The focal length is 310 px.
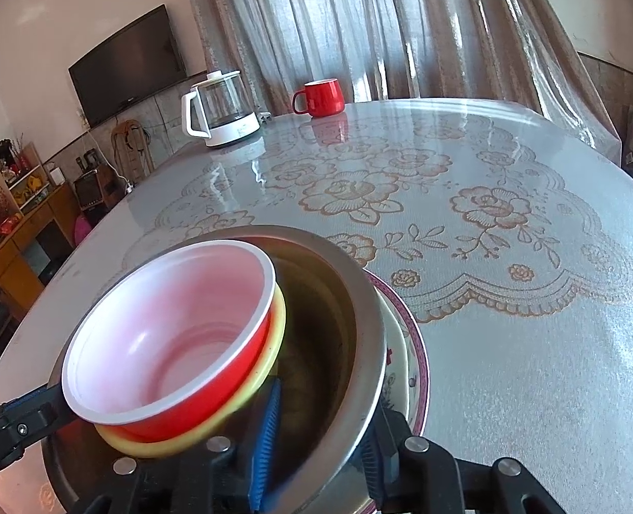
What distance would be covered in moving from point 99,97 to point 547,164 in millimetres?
2670

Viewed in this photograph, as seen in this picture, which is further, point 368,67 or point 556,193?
point 368,67

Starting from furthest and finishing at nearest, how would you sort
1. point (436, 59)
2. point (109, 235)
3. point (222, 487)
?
point (436, 59) → point (109, 235) → point (222, 487)

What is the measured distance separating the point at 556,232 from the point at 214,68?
1.989 metres

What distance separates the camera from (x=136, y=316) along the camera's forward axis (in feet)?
0.510

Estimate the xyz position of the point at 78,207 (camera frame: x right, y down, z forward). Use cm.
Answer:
(-223.4, -55.8, 231.6)

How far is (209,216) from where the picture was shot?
382 mm

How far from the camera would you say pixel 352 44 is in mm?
1472

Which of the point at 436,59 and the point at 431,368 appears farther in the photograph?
the point at 436,59

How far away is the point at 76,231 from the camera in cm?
219.6

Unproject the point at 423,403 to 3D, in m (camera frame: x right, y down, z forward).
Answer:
(0.047, 0.062, 0.119)

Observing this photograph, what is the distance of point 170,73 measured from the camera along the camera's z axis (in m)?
1.687

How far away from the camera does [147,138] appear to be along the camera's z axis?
1996 mm

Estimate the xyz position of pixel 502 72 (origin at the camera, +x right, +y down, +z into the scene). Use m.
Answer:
(0.966, -1.024, 1.235)

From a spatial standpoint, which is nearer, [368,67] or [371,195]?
[371,195]

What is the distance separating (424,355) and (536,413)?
78 millimetres

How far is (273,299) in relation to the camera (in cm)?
12.4

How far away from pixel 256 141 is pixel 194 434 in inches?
25.20

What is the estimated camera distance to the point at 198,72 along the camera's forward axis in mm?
1695

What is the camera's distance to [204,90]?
59.5 centimetres

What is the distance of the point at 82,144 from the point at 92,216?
0.664m

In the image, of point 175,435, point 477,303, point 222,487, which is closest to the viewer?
point 222,487

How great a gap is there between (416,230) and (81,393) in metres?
0.270
